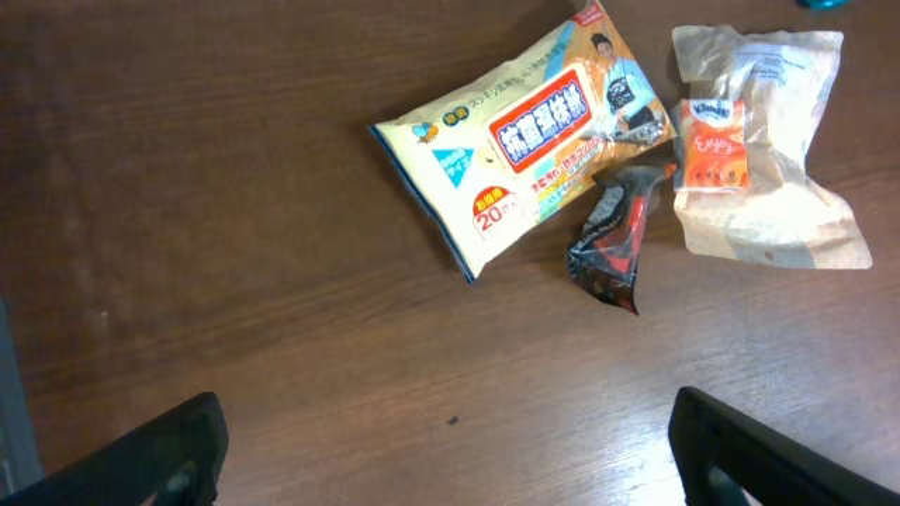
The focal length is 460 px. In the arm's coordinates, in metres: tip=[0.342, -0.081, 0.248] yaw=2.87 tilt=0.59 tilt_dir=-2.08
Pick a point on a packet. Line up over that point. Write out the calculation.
Packet: at (498, 149)
Going straight down, the gripper lands at: (395, 336)
Error right in the image ≈ 0.071 m
Error up in the image ≈ 0.138 m
Image right, in the arm's axes = (cos(yaw), sin(yaw)) = (cos(2.87), sin(2.87)) = (-0.963, 0.268)
Image up, in the arm's axes = (-sin(yaw), cos(yaw)) = (-0.268, -0.963)
Move = error right × image right + error up × image up = 0.071 × (-0.963, 0.268) + 0.138 × (-0.268, -0.963) = (-0.105, -0.114) m
Target = tip + move = (0.342, -0.081) + (-0.105, -0.114) = (0.237, -0.195) m
Length of the move = √((-0.105)² + (-0.114)²) = 0.155 m
Lined up before moving (within 0.02 m)? 0.155 ≥ 0.02, so no
